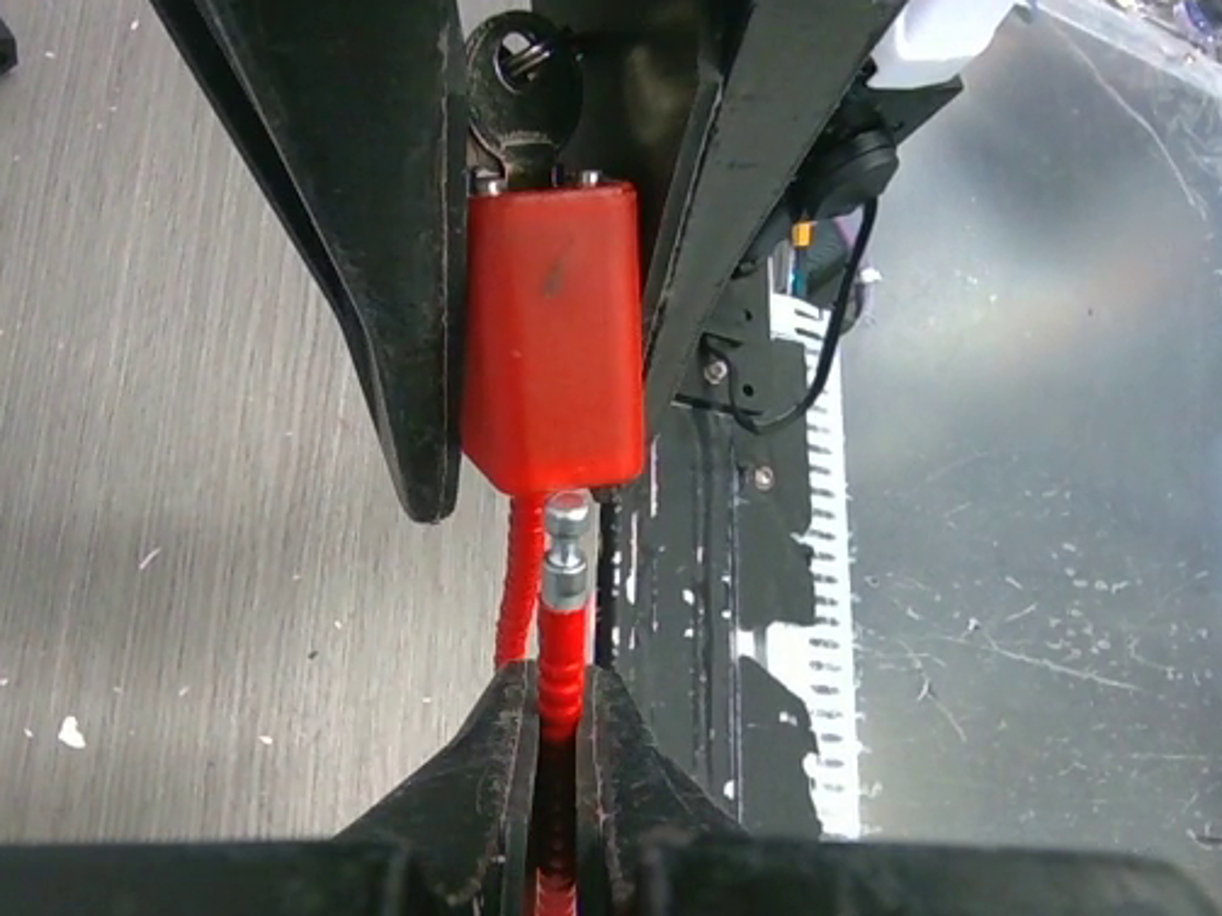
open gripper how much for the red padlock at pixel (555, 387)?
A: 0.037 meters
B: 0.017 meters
B: 0.017 meters
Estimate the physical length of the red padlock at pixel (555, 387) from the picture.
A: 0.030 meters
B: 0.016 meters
A: 0.030 meters
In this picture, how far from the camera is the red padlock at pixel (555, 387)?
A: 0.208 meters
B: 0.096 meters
B: 0.096 meters
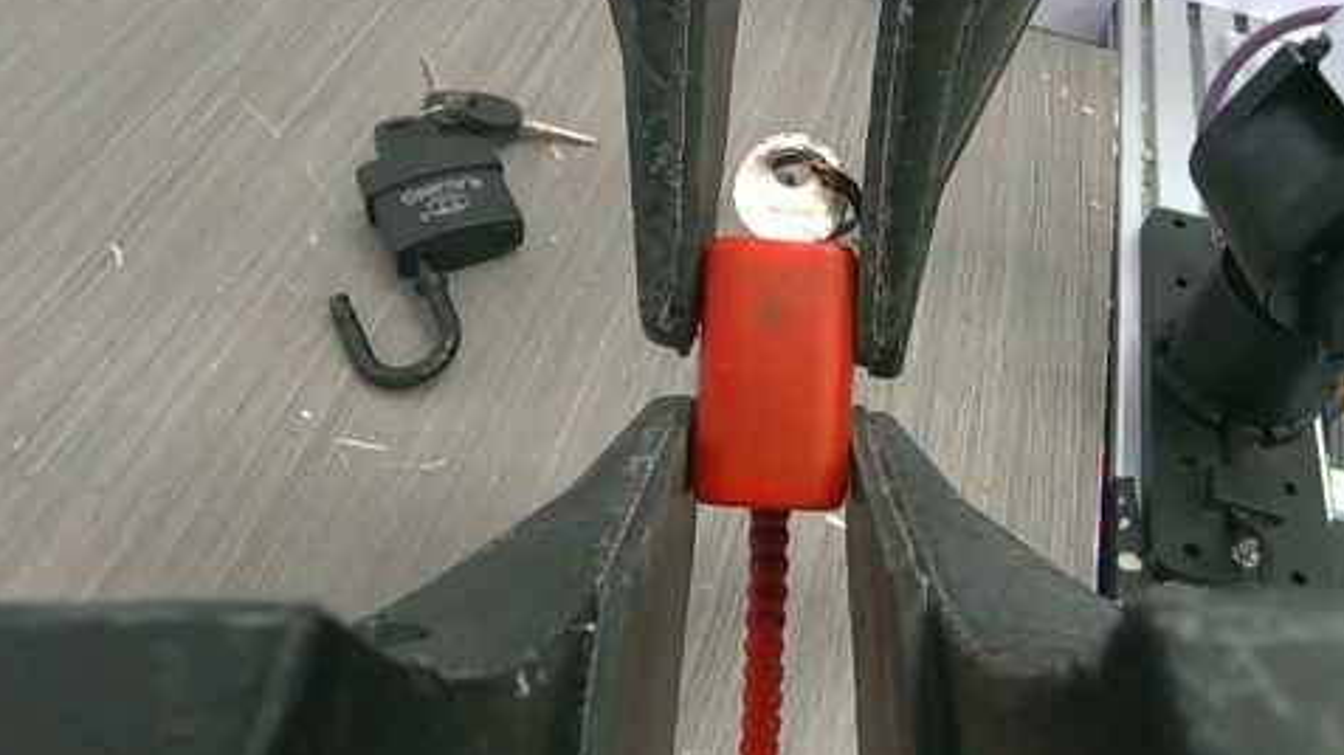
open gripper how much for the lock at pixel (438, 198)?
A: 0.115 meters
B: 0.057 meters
B: 0.057 meters
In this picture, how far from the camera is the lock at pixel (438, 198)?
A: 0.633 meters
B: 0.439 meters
B: 0.439 meters
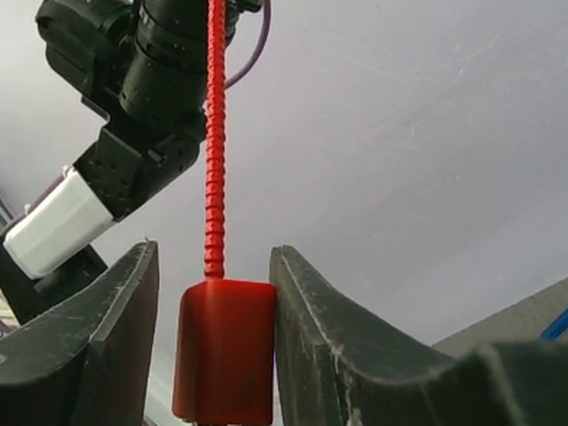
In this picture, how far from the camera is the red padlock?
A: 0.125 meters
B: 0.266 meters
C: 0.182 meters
A: 0.125 meters
